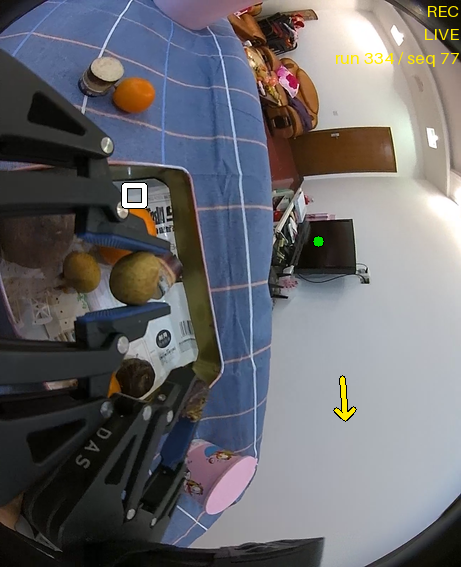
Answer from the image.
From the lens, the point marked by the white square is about 167 mm away.
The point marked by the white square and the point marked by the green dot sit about 1696 mm from each other.
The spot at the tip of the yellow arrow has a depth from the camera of 691 mm.
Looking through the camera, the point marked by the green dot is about 1597 mm away.
